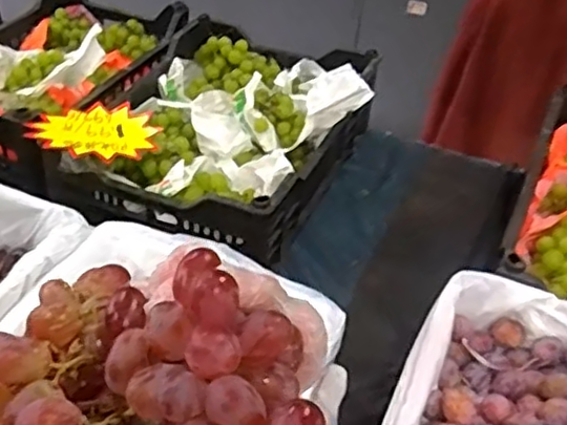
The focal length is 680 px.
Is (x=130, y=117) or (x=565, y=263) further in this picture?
(x=130, y=117)

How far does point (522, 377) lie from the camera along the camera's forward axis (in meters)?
0.673

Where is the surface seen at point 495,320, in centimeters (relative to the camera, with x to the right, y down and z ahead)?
(21.4, 11.2, 72.0)

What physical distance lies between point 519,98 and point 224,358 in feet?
4.533

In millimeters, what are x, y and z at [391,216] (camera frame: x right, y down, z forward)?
(161, 7, 1058)

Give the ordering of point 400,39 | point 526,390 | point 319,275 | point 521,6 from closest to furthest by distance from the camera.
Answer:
point 526,390 < point 319,275 < point 521,6 < point 400,39

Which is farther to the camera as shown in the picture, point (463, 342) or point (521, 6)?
point (521, 6)

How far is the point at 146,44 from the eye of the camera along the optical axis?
1.241 meters

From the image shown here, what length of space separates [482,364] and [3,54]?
0.869m

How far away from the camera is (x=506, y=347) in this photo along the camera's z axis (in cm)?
71.4

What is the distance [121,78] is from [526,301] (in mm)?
739

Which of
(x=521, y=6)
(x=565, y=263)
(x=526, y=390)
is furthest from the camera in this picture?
(x=521, y=6)

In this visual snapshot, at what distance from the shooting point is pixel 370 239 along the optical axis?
1.020 meters

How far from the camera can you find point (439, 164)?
1.162 metres

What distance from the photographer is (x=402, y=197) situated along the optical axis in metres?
1.092

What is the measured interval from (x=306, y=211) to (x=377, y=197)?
0.123 meters

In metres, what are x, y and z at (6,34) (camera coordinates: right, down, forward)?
(-0.509, -0.330, 1.210)

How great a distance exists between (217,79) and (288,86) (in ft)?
0.398

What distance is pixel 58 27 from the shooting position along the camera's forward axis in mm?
1254

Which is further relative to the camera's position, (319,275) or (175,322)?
(319,275)

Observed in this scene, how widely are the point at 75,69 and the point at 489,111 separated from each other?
87.1 centimetres

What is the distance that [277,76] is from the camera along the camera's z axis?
1.159 meters

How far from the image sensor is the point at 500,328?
0.716m
